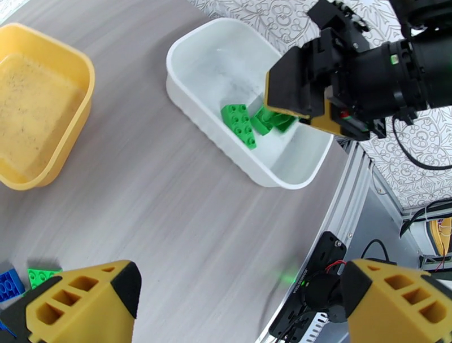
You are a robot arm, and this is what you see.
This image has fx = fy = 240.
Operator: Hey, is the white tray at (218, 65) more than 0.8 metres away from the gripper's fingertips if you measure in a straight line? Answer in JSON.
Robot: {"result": false}
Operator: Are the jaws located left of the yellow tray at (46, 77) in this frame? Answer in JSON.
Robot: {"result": false}
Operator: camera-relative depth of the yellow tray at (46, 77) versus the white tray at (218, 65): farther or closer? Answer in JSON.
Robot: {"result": "closer"}
